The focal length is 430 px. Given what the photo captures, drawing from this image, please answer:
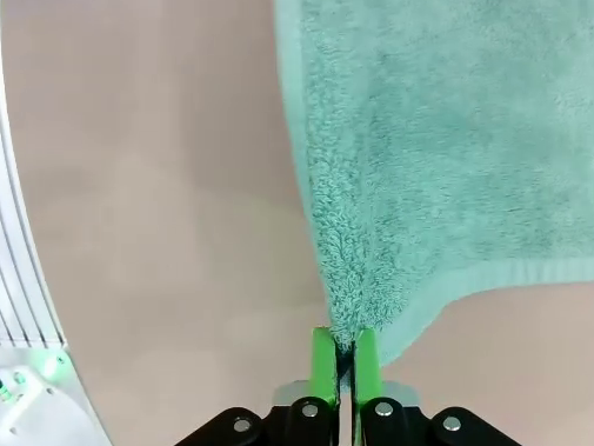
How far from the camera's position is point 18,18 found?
0.19 m

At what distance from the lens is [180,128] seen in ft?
0.68

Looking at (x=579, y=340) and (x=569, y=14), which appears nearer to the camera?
(x=569, y=14)

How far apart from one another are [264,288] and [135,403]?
0.468 ft

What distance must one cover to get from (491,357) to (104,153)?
263 millimetres

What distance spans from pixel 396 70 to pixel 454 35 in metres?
0.03

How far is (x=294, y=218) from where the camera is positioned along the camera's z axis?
0.22 m

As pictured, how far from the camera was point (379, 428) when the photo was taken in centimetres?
9.6

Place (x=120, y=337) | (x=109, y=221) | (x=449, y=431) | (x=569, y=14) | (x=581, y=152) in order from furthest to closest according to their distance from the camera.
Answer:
(x=120, y=337)
(x=109, y=221)
(x=581, y=152)
(x=569, y=14)
(x=449, y=431)

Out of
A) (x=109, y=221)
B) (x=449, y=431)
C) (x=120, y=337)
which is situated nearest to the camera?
(x=449, y=431)

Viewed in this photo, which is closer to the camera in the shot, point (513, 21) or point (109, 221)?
point (513, 21)

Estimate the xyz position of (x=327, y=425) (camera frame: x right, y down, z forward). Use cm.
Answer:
(0.7, 5.0, 9.8)

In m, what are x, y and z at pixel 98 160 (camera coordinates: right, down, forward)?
(-0.110, -0.035, 0.217)

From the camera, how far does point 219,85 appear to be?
200 millimetres

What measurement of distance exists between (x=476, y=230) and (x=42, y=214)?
0.25 m

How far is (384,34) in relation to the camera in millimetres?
183

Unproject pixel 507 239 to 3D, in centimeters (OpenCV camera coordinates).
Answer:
(11.6, 0.8, 21.5)

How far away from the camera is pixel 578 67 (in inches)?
7.09

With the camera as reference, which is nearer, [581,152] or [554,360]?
[581,152]

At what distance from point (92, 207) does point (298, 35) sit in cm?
14.6

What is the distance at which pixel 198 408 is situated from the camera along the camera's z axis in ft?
0.90

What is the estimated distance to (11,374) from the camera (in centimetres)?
42.6

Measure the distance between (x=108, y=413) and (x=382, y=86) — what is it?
29.5cm
